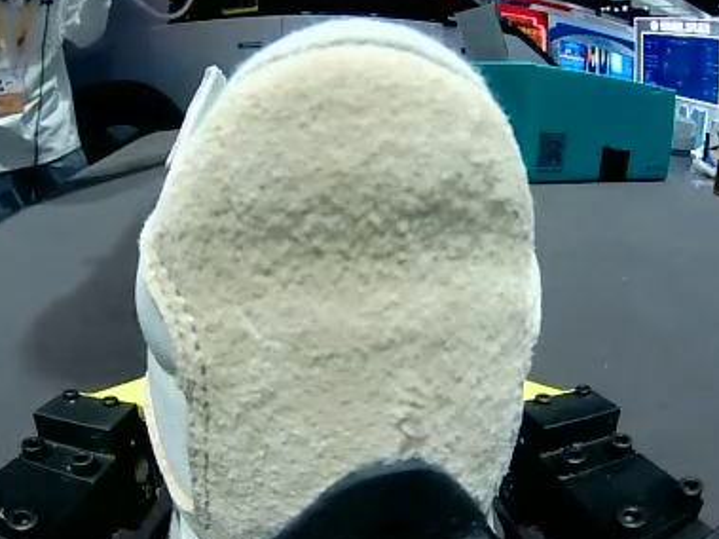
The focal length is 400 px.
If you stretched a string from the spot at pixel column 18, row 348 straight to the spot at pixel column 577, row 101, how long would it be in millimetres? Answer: 562 millimeters
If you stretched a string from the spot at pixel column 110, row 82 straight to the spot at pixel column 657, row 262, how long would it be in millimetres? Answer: 2841 millimeters
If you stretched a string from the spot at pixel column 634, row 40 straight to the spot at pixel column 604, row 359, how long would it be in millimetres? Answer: 7655 millimeters
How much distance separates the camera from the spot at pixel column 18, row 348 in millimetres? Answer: 157 millimeters
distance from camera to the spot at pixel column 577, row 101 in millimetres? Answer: 399 millimeters
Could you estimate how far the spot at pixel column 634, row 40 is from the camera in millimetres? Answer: 4869 millimeters
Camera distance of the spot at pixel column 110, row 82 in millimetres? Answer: 2050 millimeters
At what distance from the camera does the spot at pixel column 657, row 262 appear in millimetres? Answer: 252 millimeters
